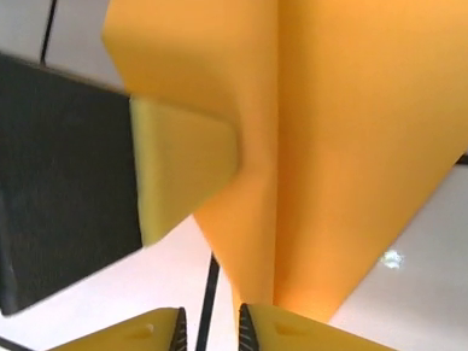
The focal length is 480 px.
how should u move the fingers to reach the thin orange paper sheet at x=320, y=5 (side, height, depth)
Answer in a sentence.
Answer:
Expressed in the hand's own frame, the displacement to the thin orange paper sheet at x=320, y=5 is 3.8 cm to the right, 4.5 cm up and 10.3 cm forward.
